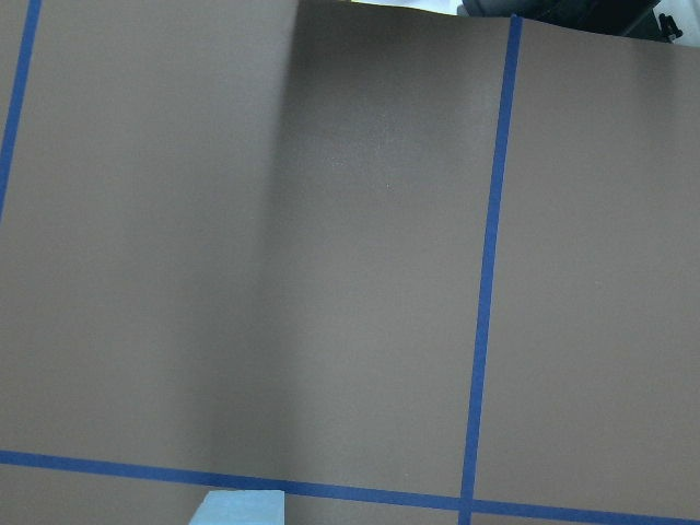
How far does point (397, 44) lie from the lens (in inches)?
16.74

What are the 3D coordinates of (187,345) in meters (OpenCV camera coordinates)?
(-0.129, 0.067, 0.401)

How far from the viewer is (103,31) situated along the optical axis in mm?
417

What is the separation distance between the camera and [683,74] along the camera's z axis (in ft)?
1.422

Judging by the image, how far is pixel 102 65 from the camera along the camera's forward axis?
41.5 centimetres

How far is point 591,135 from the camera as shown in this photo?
42.6 cm

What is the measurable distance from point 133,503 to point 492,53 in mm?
467

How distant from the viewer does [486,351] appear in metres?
0.410

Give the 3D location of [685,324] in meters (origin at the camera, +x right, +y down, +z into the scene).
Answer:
(0.278, 0.053, 0.418)

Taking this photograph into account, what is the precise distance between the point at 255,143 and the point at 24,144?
0.611 feet

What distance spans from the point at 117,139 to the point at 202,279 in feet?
0.441

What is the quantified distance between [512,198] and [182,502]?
360 mm

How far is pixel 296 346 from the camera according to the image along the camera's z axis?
40.5cm

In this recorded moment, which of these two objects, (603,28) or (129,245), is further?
(603,28)

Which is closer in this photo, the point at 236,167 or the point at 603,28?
the point at 236,167

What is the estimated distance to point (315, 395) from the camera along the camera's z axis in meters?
0.402

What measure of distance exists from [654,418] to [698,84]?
0.940 feet

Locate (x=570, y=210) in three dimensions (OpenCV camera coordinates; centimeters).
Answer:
(18.4, -4.2, 42.1)

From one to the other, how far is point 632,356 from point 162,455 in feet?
1.269

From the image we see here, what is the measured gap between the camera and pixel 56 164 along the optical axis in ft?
1.337

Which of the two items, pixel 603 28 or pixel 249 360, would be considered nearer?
pixel 249 360
